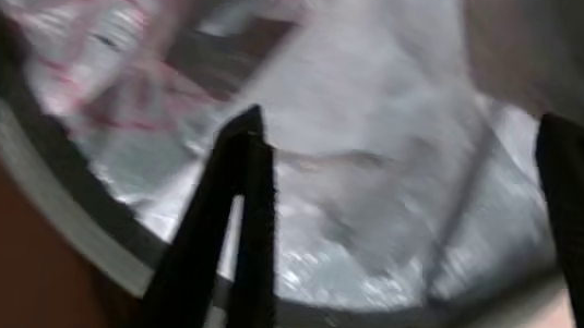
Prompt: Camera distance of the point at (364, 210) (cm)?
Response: roughly 25.7 cm

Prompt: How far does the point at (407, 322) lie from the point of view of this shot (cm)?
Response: roughly 25.0 cm

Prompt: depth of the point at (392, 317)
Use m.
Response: roughly 0.254 m

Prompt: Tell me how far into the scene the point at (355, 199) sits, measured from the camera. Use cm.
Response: roughly 25.7 cm

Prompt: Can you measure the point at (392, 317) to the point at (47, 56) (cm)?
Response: roughly 16.8 cm

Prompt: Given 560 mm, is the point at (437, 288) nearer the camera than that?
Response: yes

